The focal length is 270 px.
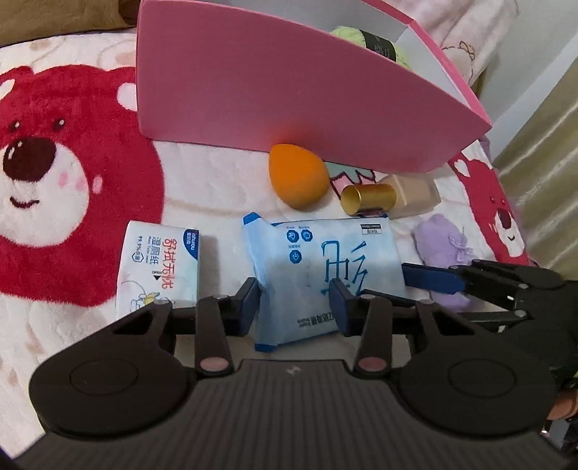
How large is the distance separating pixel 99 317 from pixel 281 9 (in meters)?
0.35

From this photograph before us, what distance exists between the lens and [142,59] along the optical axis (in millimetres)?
109

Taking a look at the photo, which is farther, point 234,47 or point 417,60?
point 417,60

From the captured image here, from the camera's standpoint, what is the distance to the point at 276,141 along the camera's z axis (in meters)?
0.20

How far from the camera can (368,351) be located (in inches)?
2.58

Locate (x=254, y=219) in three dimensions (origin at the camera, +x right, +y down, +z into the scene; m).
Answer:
(-0.023, -0.003, 0.167)

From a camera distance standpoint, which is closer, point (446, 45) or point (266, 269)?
point (266, 269)

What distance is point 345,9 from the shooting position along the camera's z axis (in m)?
0.25

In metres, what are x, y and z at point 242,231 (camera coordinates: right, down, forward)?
(-0.031, 0.005, 0.173)

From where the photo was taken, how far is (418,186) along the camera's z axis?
0.23 meters

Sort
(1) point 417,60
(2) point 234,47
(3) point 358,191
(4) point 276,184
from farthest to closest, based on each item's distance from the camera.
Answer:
(1) point 417,60 → (3) point 358,191 → (4) point 276,184 → (2) point 234,47

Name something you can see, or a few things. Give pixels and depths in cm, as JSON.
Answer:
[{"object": "pink box", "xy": [289, 94], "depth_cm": 15.3}, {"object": "small white tissue pack", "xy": [159, 264], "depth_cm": 12.5}, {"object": "orange sponge", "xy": [298, 181], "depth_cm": 17.7}, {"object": "blue wet-wipe pack", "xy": [322, 268], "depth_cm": 16.5}, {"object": "green yarn ball", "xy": [372, 40], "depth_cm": 23.2}, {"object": "purple plush", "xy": [448, 250], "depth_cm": 20.4}]

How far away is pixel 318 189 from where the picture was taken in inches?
7.20

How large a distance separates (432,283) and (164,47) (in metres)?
0.24

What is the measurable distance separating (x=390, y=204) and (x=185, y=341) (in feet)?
0.62

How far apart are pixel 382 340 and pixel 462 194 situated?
12.52 inches

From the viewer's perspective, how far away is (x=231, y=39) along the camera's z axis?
4.34 inches

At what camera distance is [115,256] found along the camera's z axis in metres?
0.13
